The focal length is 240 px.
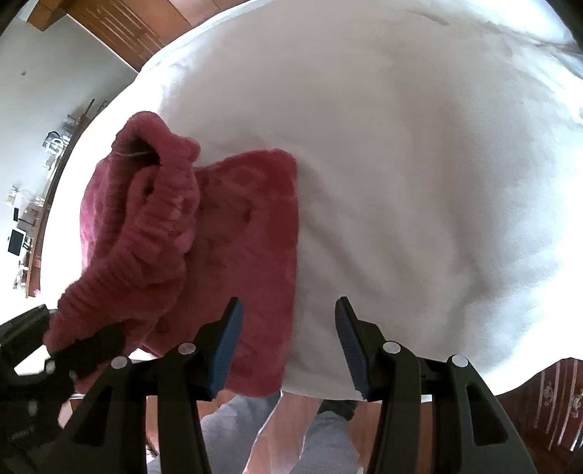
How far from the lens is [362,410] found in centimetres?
61.3

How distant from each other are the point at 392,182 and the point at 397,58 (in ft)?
0.46

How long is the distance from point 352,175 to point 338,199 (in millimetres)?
22

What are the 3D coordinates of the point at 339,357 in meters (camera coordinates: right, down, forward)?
(0.036, 0.090, 0.159)

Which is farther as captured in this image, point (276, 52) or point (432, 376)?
point (276, 52)

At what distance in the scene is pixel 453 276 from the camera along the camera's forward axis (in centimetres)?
12.3

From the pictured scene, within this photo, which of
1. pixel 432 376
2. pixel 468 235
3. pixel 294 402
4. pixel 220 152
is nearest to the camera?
pixel 432 376

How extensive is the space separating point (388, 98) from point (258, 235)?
158 mm

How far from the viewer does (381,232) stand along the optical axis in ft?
0.51

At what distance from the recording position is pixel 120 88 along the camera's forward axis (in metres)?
2.23

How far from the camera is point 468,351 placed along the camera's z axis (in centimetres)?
10.7

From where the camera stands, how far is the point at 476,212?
11.9 centimetres

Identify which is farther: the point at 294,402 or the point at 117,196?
the point at 294,402

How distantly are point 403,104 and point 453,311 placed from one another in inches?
6.34

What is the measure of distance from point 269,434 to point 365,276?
97.2 cm

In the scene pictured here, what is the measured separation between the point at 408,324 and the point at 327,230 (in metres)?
0.09

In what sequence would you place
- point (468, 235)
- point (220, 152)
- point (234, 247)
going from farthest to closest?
point (220, 152)
point (234, 247)
point (468, 235)

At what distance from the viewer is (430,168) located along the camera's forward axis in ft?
0.46

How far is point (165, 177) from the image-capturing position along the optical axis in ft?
0.42

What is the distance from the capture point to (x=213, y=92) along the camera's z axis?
0.28m

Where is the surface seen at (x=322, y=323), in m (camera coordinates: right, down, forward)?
(0.023, 0.065, 0.168)

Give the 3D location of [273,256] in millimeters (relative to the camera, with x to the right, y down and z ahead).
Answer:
(-12, 13, 163)

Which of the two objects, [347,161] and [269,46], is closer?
[347,161]
